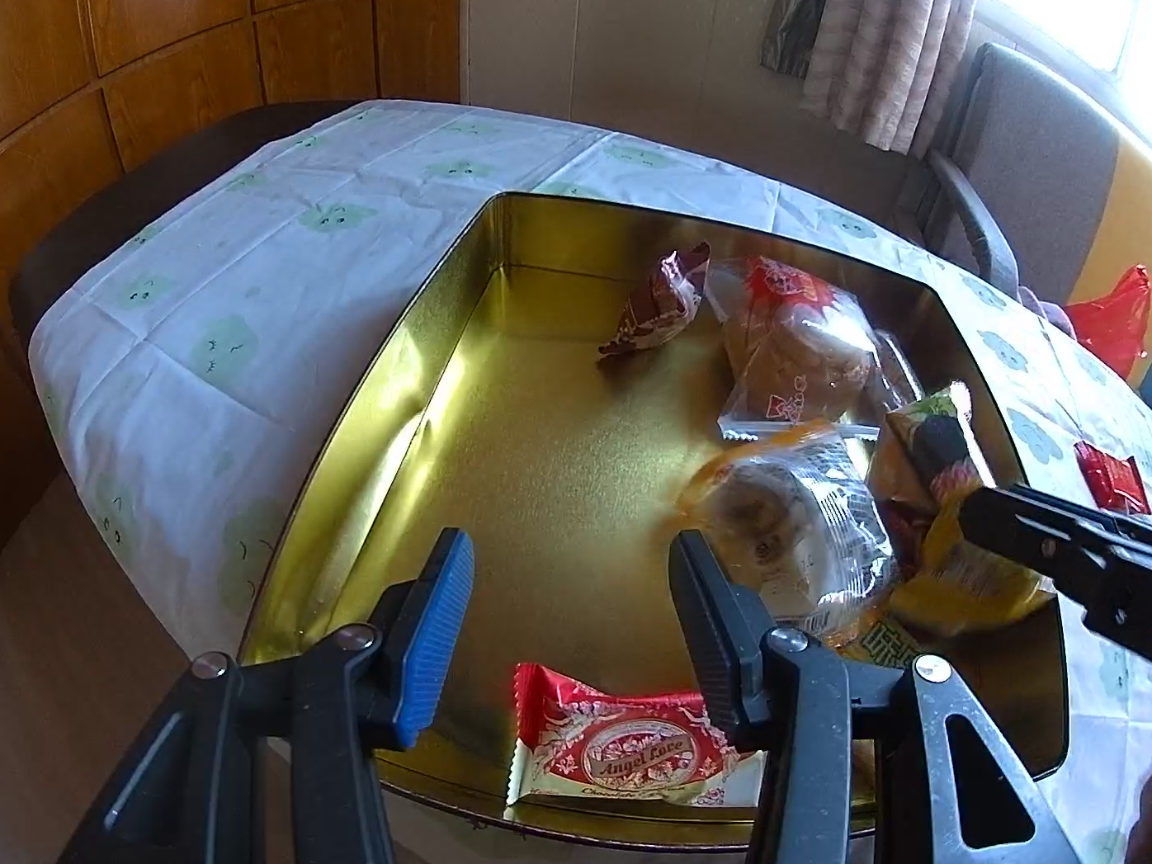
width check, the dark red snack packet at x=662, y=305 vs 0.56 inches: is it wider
Yes.
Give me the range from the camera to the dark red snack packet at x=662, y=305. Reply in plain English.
About 9.0 inches.
